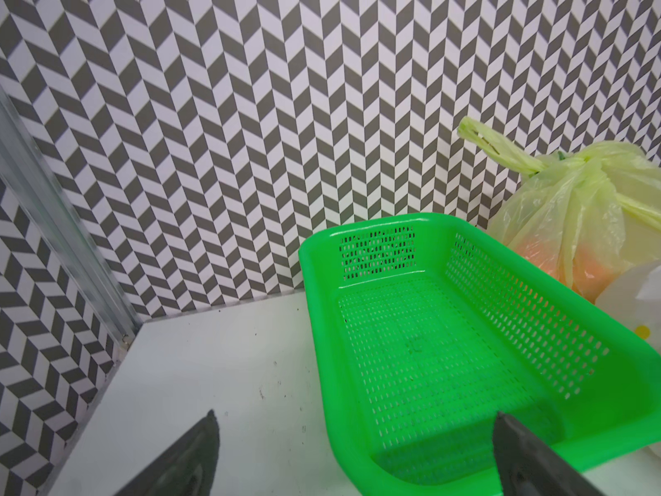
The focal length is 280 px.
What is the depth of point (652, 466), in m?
0.243
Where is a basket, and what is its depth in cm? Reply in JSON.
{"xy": [452, 336], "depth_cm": 37.1}
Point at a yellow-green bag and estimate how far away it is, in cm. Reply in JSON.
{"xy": [562, 221], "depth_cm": 33.4}
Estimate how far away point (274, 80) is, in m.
0.370
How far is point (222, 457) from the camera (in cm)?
27.8
